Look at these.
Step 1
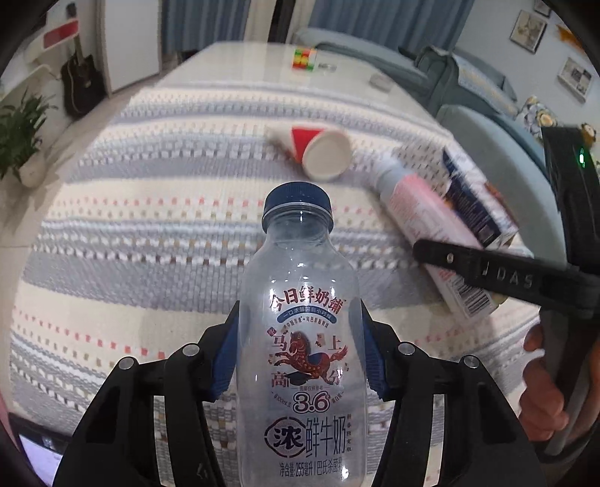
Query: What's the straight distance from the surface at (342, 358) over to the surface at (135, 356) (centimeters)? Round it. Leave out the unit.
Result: 13
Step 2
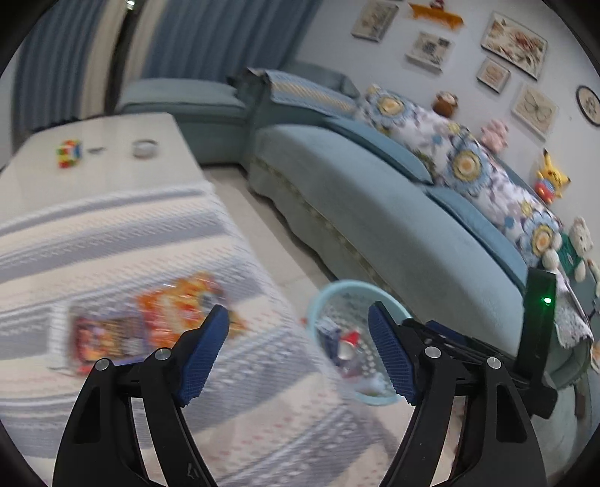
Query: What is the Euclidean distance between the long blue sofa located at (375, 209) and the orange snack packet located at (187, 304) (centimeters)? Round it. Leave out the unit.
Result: 64
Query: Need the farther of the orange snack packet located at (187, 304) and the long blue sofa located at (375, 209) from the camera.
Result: long blue sofa
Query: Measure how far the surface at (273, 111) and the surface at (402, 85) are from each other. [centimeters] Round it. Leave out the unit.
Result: 104
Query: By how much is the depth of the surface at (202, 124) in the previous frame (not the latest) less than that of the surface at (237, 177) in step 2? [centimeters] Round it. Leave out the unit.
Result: 105
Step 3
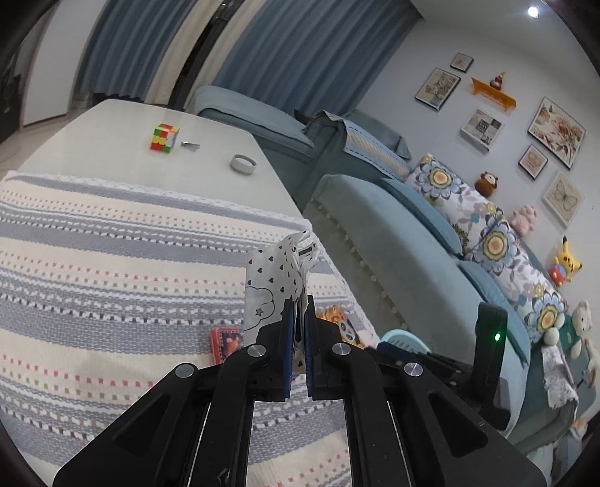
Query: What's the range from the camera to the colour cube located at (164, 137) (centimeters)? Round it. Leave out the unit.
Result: 43
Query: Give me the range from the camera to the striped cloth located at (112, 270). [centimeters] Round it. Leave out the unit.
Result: 20
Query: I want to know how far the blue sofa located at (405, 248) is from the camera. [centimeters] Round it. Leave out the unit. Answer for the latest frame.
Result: 84
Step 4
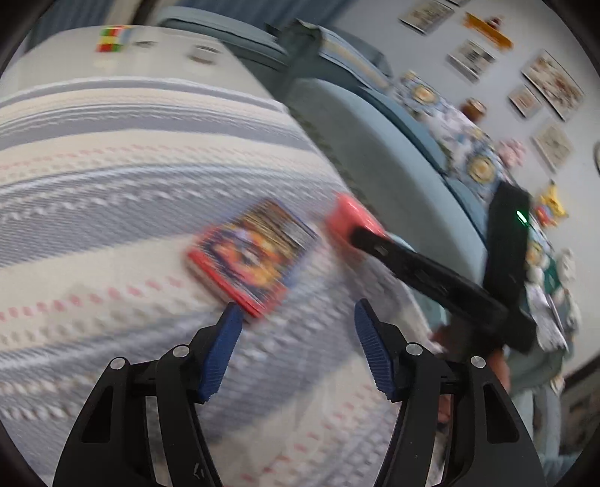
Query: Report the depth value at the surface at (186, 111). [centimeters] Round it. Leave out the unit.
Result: 21
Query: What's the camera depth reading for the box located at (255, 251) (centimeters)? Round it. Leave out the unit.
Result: 14
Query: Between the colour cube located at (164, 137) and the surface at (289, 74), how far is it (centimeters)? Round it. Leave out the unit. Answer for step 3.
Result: 188
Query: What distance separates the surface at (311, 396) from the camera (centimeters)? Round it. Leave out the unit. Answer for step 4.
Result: 13
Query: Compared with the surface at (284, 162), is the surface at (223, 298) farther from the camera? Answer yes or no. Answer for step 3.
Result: No.
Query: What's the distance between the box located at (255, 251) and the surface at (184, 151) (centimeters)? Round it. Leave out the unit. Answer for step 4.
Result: 12
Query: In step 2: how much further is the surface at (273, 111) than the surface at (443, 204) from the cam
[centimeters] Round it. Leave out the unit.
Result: 14
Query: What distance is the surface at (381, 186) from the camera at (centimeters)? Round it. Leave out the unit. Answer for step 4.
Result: 77
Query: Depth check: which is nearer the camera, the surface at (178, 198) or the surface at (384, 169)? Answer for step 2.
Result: surface at (178, 198)
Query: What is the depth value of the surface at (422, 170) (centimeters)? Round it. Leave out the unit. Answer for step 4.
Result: 75
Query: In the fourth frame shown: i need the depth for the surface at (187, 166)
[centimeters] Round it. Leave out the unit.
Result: 17
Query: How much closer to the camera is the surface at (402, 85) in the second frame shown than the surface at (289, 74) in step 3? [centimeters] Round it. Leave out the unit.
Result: 47
